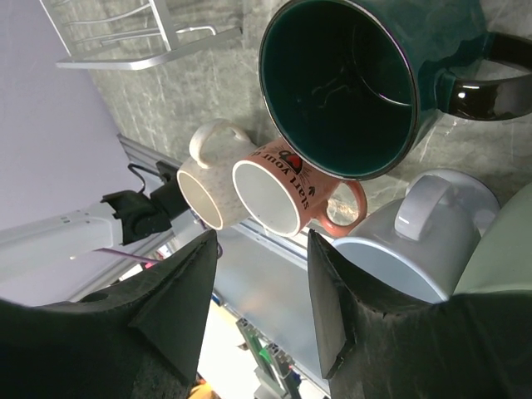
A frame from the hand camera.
Q: If the gripper needs to reach the dark green mug at (361, 75), does it go right or left from the camera's viewpoint?
A: Right.
Q: Does a band rising from the image's bottom edge touch the cream mug at (204, 176) before it touches the dark green mug at (361, 75)?
A: Yes.
Q: Of the cream mug at (204, 176) and the dark green mug at (361, 75), is the cream mug at (204, 176) the one that isn't nearer the camera?
A: Yes.
Q: If air were blown at the dark green mug at (361, 75) from the photo's middle outward, which way would the dark green mug at (361, 75) be pushed, right or left?
A: Right.
Q: With one ping from a sonar on the camera, would it pick up the echo off the dark green mug at (361, 75) before the one off the cream mug at (204, 176)?
A: Yes.
